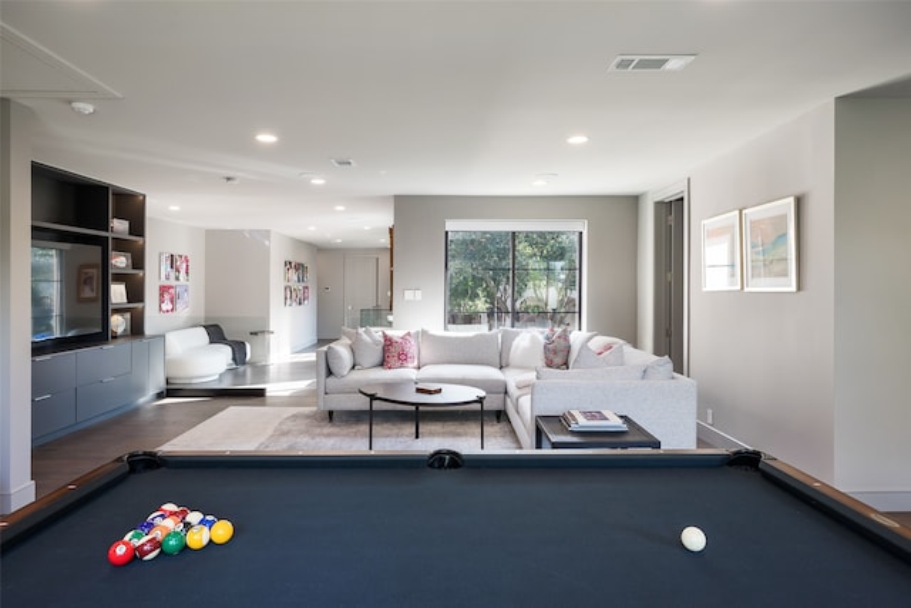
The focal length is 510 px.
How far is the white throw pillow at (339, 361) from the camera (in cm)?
501.2
